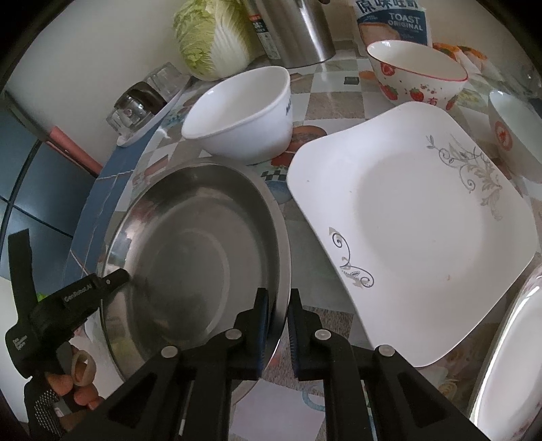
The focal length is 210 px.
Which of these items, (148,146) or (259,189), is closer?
(259,189)

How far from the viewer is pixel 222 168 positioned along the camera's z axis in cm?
16.5

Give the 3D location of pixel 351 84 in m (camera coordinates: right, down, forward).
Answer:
(0.100, -0.200, 0.201)

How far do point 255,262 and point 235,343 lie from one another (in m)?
0.086

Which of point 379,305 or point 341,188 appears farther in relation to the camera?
point 341,188

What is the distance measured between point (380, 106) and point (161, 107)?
445 mm

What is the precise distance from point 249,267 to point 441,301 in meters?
0.139

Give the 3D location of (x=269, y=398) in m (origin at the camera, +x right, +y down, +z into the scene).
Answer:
(-0.004, 0.114, 0.118)

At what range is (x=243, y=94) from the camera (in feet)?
0.644

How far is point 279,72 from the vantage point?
157mm

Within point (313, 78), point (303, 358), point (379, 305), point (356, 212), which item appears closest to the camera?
point (303, 358)

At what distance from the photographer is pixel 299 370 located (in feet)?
0.213

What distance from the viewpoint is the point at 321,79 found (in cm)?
22.3

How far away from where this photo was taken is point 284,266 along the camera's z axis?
117 mm

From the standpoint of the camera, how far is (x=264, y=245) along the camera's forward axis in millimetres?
154

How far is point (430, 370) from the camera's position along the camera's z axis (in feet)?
0.288

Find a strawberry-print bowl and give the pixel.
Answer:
(416, 74)

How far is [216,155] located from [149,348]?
200 mm
